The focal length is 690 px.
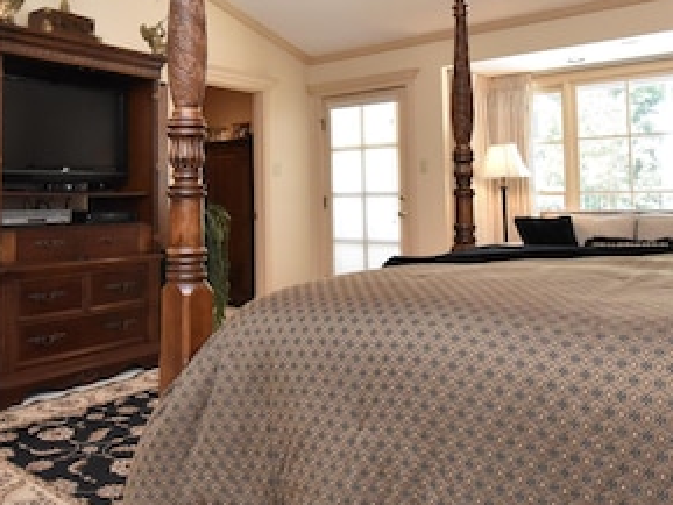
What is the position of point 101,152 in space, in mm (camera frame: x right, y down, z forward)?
(-1473, -628, 4145)

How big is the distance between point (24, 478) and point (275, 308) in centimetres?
137

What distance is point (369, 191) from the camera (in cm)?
614

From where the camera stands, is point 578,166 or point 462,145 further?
point 578,166

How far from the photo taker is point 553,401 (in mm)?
1407

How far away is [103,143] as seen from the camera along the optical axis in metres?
4.16

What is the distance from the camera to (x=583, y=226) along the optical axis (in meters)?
5.32

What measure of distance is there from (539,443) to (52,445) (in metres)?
2.17

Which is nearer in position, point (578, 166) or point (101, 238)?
point (101, 238)

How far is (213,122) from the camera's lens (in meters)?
6.96

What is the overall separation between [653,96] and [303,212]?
3027mm

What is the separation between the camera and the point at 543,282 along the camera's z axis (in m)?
1.91

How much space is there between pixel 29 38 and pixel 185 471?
2.57 metres

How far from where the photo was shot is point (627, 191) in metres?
5.80

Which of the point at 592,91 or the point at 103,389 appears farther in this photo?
the point at 592,91

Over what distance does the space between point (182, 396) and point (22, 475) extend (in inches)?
46.2

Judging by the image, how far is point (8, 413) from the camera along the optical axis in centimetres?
329

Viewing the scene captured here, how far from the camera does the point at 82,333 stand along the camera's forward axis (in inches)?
148

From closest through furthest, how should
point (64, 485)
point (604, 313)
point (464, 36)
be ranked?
point (604, 313)
point (64, 485)
point (464, 36)

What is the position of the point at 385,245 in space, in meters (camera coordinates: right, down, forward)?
(0.40, -0.09, 6.08)

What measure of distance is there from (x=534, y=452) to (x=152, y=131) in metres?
3.33

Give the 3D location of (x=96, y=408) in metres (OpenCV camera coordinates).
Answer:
(-1.17, 0.74, 3.36)

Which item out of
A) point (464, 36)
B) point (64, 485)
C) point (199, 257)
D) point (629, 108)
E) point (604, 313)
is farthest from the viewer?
point (629, 108)
